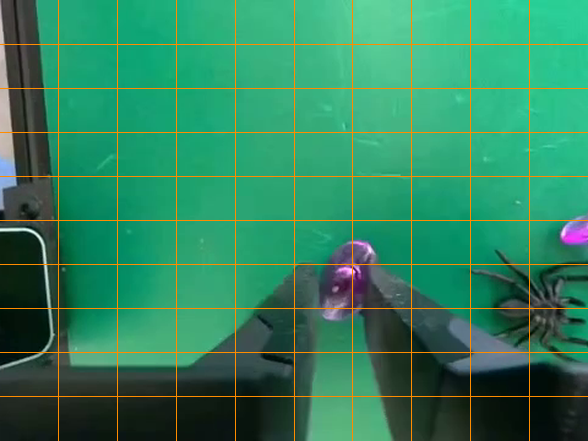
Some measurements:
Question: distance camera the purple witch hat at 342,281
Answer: 0.108 m.

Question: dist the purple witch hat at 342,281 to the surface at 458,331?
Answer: 0.044 m.

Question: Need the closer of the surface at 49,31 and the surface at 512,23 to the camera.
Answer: The surface at 512,23.

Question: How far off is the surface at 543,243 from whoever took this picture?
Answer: 0.098 m.

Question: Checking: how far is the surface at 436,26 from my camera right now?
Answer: 0.107 m.

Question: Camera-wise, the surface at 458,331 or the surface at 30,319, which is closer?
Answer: The surface at 458,331.

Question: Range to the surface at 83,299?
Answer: 0.138 m.

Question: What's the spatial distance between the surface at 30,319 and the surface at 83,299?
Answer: 0.017 m.

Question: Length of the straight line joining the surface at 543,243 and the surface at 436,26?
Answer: 0.064 m.

